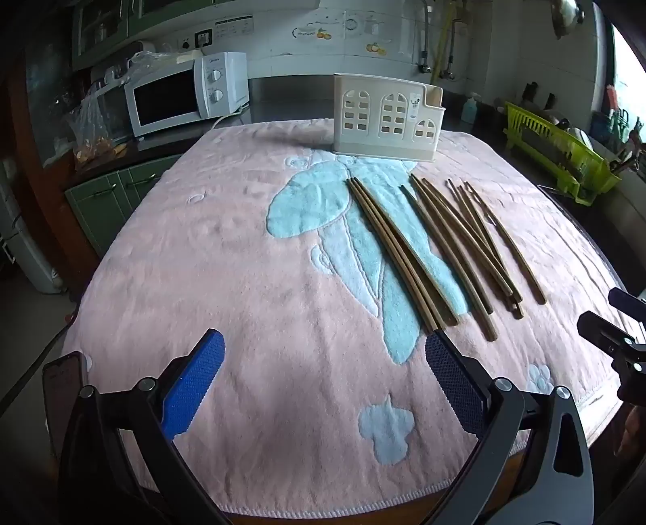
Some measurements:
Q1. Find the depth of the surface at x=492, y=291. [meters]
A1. 0.204 m

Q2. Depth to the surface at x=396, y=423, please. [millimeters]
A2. 131 mm

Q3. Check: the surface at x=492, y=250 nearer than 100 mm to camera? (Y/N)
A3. N

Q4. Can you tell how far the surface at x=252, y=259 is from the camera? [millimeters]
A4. 225 mm

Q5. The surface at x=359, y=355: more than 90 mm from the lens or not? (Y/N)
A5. Y

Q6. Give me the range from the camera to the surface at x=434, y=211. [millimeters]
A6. 287 mm

